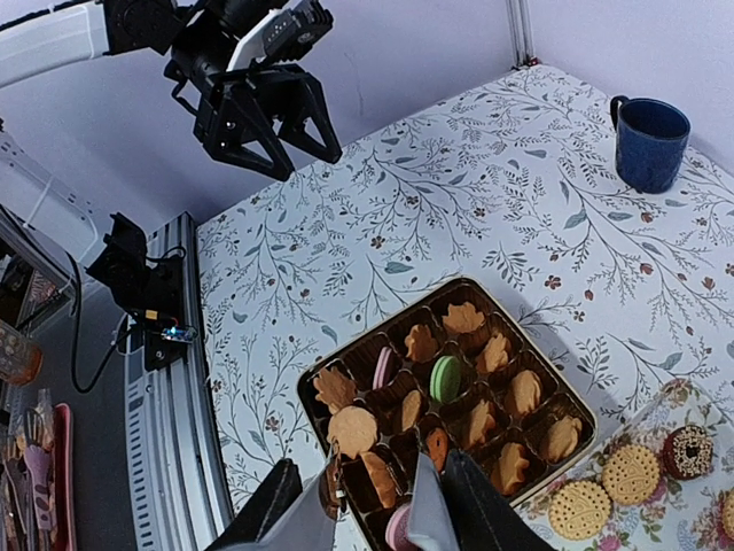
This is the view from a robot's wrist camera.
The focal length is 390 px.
(1) how far away is the round golden cookie located at 631,476 from the camera in this shot
[centimeters] Tell me briefly.
Solution: 22.0 centimeters or so.
(2) Does the TCP fall short of the floral cloth located at 496,188 after 20 centimeters along its heading? Answer yes or no.
Solution: yes
(3) Please give the horizontal and the vertical move that line up the jaws with the round golden cookie located at 631,476. [centimeters] Reply in plain English.
Solution: 19.6 centimeters right and 14.5 centimeters down to line up with the round golden cookie located at 631,476.
(4) Which way should I jog the tool to line it up with the floral cloth located at 496,188, left or right? Tell me briefly.
Solution: The floral cloth located at 496,188? right.
